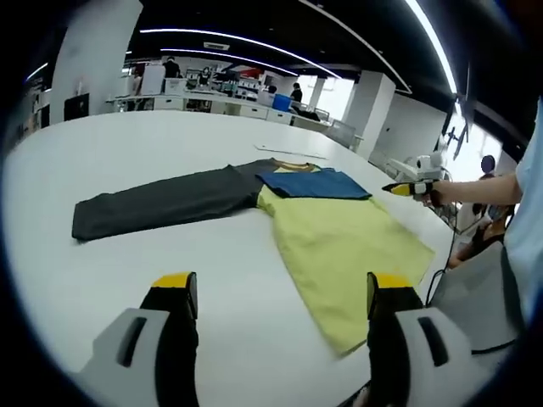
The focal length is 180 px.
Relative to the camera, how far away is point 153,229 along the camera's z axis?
183mm

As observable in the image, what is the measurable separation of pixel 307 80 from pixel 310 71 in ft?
1.317

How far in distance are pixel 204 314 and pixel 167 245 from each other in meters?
0.094

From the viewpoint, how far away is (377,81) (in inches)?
123.11

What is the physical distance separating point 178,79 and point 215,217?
2326mm

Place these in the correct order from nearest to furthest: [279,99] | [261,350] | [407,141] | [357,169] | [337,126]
1. [261,350]
2. [357,169]
3. [279,99]
4. [337,126]
5. [407,141]

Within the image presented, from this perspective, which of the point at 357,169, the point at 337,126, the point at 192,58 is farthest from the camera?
the point at 192,58

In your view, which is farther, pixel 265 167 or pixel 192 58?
pixel 192 58

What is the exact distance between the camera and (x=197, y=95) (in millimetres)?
2025

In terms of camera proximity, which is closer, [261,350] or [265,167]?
[261,350]

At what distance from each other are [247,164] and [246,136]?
0.290m

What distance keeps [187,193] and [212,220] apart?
6.1 cm

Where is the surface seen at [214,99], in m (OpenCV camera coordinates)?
(-0.901, -1.372, 2.069)

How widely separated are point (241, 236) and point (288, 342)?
0.142m

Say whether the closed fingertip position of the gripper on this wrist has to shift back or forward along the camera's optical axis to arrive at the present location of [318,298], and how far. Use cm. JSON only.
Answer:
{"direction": "forward", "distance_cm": 4.8}

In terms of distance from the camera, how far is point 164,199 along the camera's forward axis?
21.7 centimetres

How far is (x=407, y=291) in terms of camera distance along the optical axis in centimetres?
7.2

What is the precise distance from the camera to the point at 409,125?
3564 millimetres

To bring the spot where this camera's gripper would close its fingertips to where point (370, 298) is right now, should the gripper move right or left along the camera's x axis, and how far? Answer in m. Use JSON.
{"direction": "right", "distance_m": 0.061}

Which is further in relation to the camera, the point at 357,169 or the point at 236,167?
the point at 357,169

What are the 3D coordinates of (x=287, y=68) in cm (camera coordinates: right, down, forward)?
(28.8, -504.5, 553.8)

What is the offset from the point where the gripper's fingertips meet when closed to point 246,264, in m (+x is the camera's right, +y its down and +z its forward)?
(-0.035, 0.023, 0.068)

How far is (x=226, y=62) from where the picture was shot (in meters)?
4.906

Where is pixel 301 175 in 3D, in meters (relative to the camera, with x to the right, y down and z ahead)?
(0.053, -0.058, 0.427)

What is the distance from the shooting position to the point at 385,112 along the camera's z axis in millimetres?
3607

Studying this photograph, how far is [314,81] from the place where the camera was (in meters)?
5.671

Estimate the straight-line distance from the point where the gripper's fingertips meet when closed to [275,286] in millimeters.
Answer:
69
